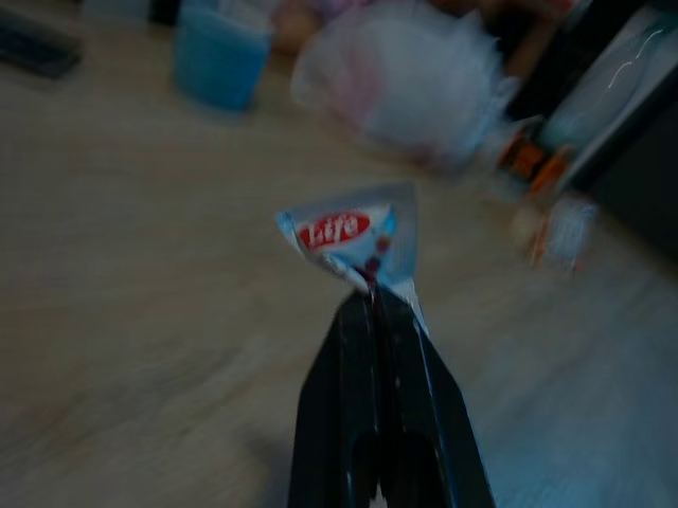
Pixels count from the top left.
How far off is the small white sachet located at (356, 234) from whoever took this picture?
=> The distance from the camera to the small white sachet located at (356, 234) comes out to 11.6 centimetres.
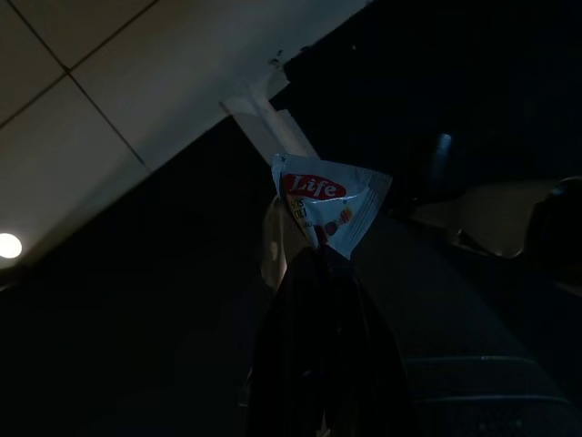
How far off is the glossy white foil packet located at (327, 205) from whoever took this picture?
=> The distance from the camera to the glossy white foil packet located at (327, 205) comes out to 11.8 centimetres.
